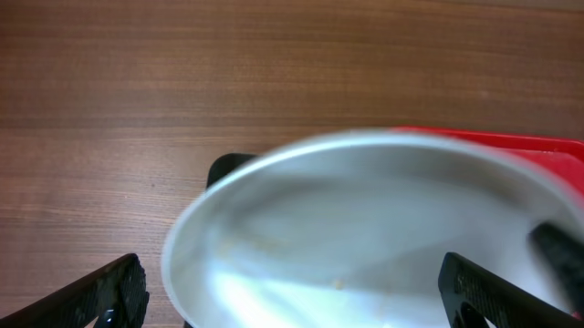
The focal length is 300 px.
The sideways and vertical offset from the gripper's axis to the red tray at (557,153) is 341mm to the right and 81mm down.
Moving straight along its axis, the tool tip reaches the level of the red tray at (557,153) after 275mm.
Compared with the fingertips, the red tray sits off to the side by 341mm to the right.
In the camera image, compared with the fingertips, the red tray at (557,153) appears higher.
